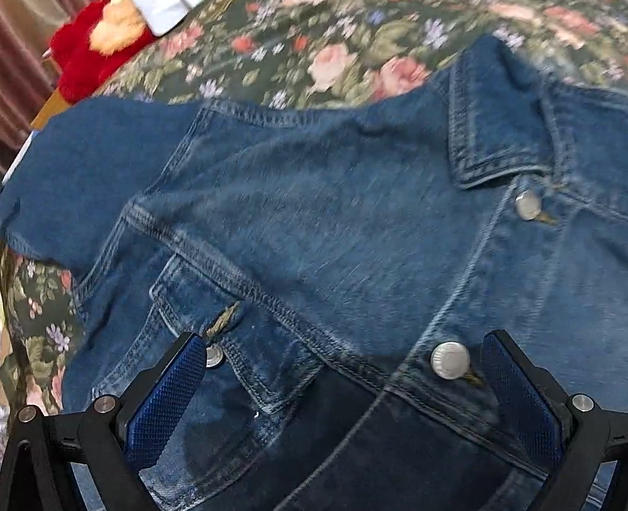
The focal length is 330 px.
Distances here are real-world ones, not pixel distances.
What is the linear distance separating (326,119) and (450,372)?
185 millimetres

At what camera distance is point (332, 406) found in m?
0.13

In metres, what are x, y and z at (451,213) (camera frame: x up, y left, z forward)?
(0.022, -0.075, 0.166)

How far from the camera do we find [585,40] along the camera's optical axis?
156 mm

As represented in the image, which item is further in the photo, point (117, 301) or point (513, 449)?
point (117, 301)

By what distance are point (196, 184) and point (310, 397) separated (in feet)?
0.54

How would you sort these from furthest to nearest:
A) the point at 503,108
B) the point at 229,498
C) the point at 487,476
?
the point at 503,108
the point at 229,498
the point at 487,476

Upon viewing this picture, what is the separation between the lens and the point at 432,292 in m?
0.15

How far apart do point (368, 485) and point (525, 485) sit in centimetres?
6.9

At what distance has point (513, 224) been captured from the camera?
151 mm

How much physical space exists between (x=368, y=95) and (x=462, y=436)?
0.773 ft

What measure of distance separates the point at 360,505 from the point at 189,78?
363 millimetres

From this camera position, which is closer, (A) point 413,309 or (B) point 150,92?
(A) point 413,309

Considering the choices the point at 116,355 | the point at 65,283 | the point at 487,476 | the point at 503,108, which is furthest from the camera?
the point at 65,283

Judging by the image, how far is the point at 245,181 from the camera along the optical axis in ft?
0.70

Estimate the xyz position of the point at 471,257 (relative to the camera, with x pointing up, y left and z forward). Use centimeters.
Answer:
(-0.2, -7.9, 15.0)

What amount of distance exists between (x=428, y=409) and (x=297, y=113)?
22.3 cm

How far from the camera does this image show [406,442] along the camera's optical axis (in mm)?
115

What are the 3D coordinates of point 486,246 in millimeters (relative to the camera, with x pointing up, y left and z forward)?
(4, -88, 150)

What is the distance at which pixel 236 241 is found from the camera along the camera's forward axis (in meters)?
0.20

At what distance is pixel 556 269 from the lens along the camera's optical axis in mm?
134

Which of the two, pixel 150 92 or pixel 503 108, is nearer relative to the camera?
pixel 503 108

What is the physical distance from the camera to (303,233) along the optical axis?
188 millimetres
